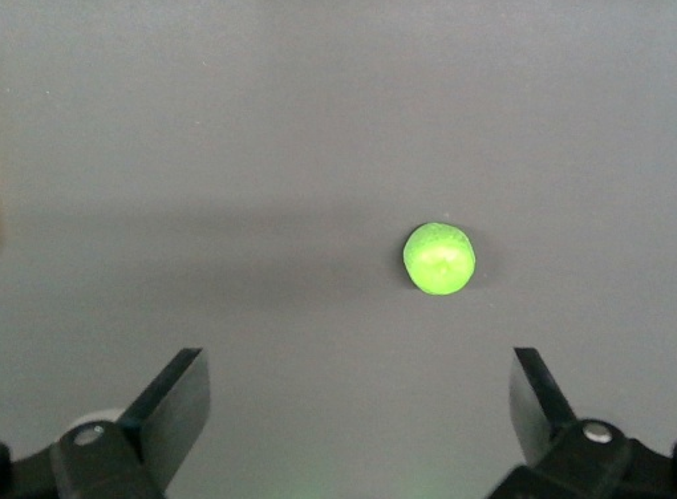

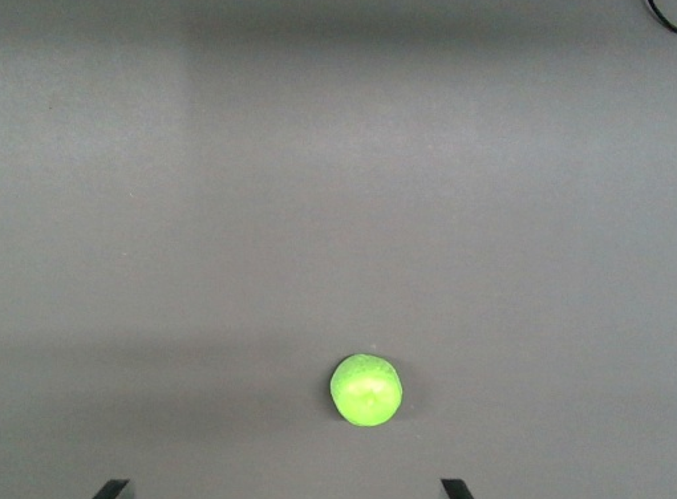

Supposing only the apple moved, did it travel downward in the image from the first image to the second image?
yes
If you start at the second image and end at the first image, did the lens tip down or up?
down
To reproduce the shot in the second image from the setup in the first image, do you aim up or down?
up
